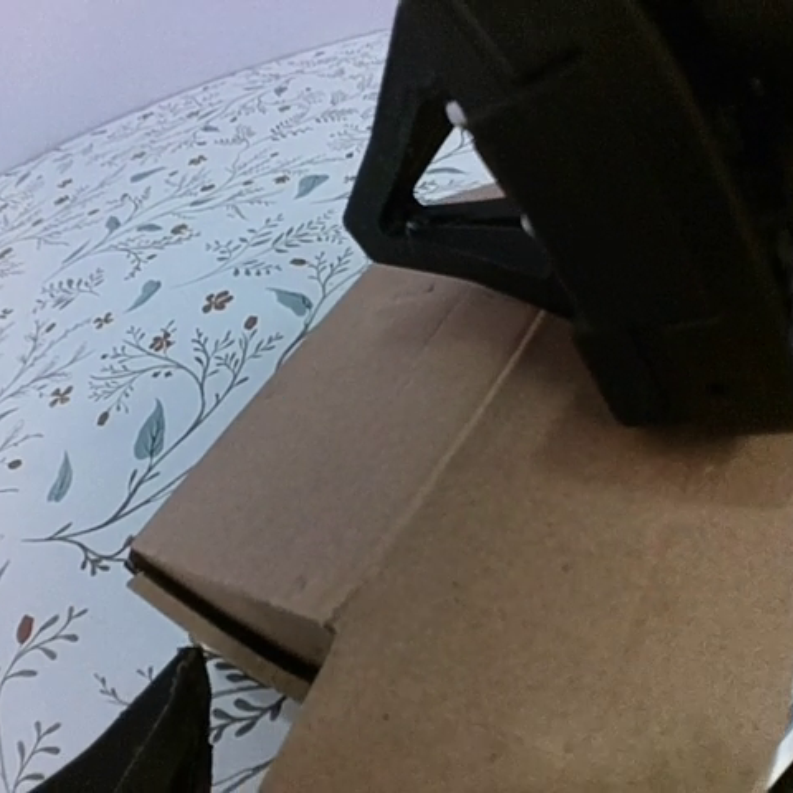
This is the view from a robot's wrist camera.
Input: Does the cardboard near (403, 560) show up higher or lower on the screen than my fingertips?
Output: Higher.
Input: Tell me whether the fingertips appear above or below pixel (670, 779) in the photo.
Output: Above.
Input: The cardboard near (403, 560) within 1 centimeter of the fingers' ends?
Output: Nope.
